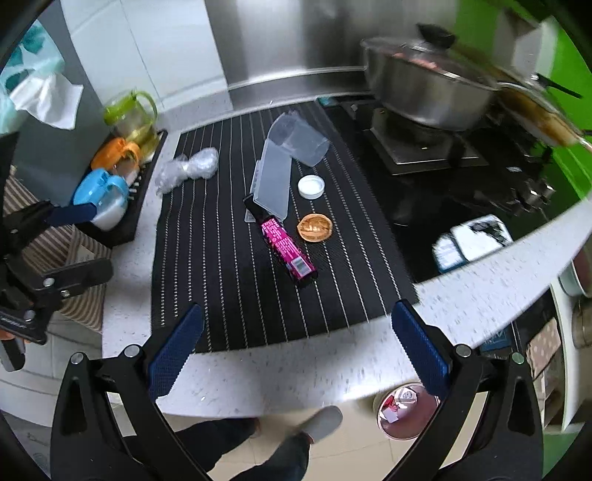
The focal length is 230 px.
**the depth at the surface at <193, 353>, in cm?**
20.4 cm

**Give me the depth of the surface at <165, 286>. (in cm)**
24.5 cm

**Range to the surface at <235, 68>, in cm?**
35.9 cm

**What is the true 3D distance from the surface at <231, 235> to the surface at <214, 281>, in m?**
0.060 m

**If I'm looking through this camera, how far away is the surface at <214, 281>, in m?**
0.243 m

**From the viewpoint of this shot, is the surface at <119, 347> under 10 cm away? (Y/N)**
N

